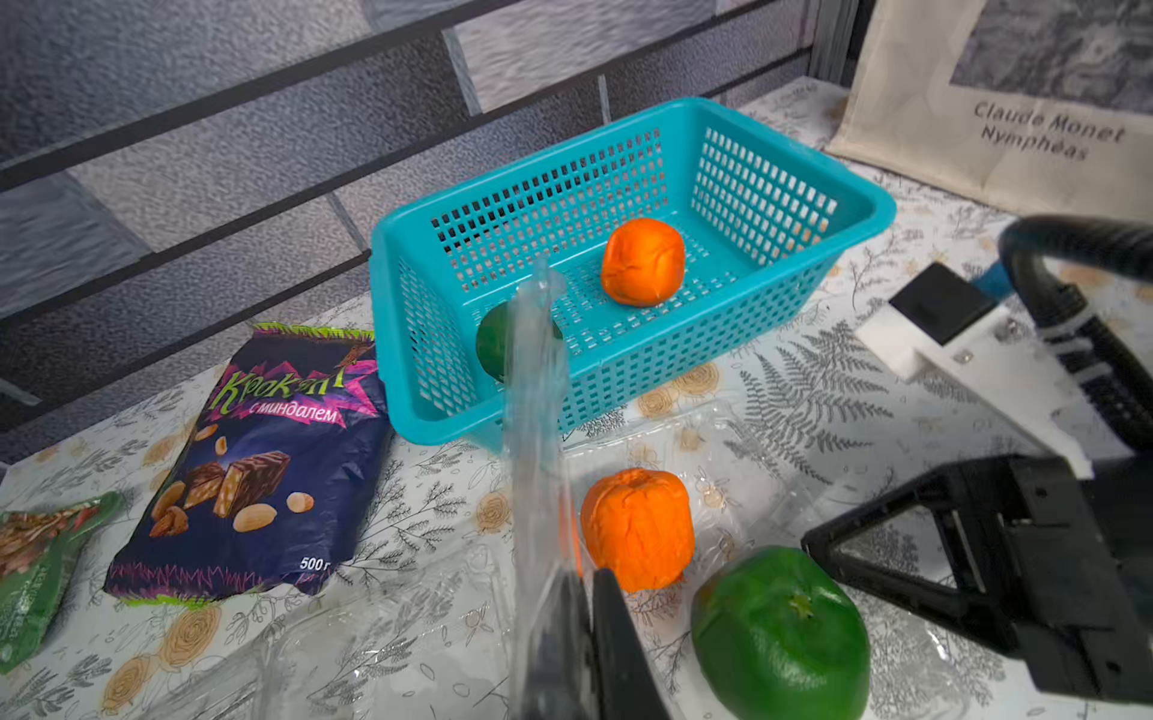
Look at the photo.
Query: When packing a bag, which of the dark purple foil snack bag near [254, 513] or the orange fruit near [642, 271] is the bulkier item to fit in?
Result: the dark purple foil snack bag
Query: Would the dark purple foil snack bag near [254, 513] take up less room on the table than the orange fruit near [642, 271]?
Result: no
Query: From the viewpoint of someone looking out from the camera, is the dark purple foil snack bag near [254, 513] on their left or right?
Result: left
